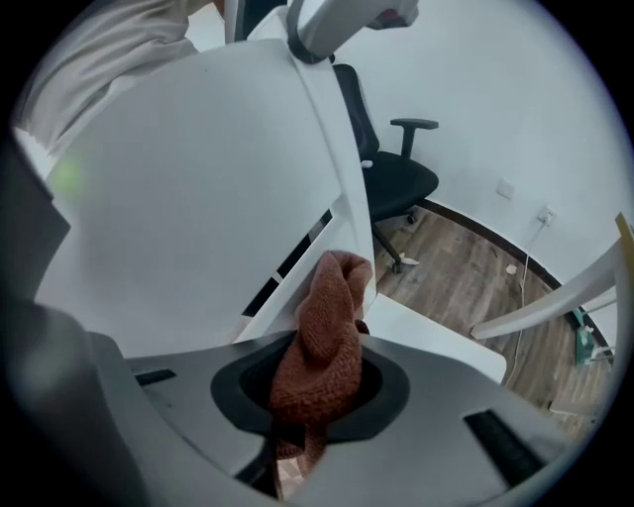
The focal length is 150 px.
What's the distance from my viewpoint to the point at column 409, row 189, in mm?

about 498 mm

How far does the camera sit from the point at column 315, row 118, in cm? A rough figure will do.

about 7 cm

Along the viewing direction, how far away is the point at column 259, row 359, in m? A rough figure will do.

about 0.06 m

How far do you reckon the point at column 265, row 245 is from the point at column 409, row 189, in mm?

about 615 mm

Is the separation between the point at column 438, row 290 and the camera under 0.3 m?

no

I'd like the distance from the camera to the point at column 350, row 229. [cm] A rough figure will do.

about 13 cm

